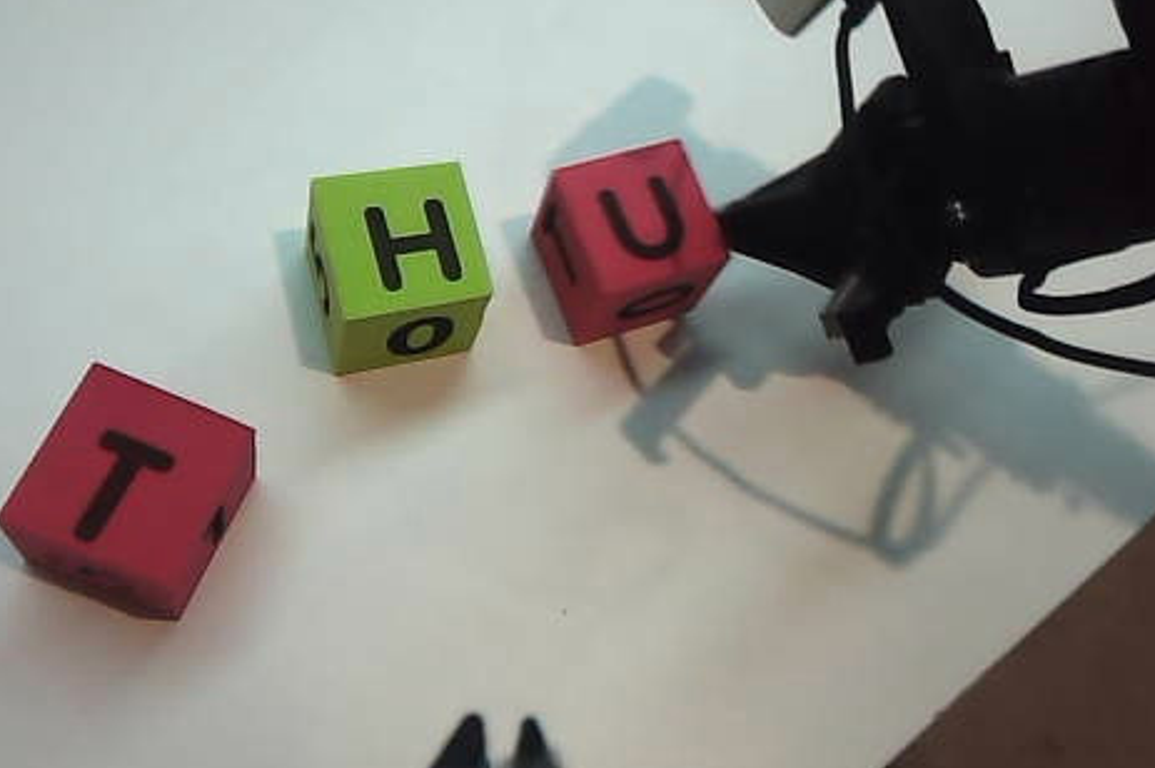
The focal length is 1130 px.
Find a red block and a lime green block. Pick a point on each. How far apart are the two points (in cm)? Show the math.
Red block: pixel (123, 504), depth: about 31.4 cm
Lime green block: pixel (395, 243), depth: about 36.8 cm
Difference in the image plane: about 10.0 cm
Depth difference = 36.8 - 31.4 = 5.4 cm
Distance = sqrt(difference in the image plane^2 + depth difference^2) = sqrt(10.0^2 + 5.4^2) = 11.4 cm
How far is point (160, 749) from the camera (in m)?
0.336
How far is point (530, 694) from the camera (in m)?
0.371
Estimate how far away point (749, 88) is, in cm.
50.1
